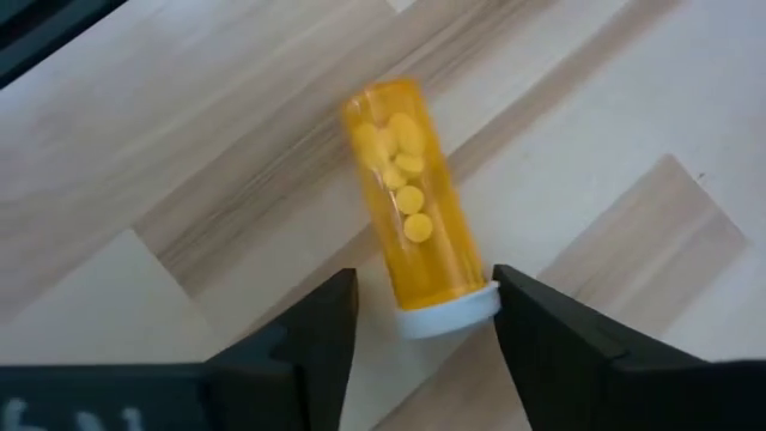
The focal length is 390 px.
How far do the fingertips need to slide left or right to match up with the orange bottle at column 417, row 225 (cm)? 0.3 cm to the left.
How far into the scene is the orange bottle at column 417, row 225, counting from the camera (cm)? Approximately 9.5 cm.
